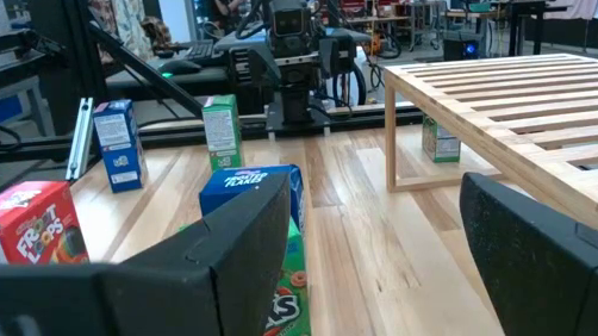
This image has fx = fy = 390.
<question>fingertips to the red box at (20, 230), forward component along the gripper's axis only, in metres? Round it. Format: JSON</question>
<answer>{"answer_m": 0.13}</answer>
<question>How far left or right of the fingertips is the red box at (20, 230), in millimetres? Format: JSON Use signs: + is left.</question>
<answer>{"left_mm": 234}</answer>
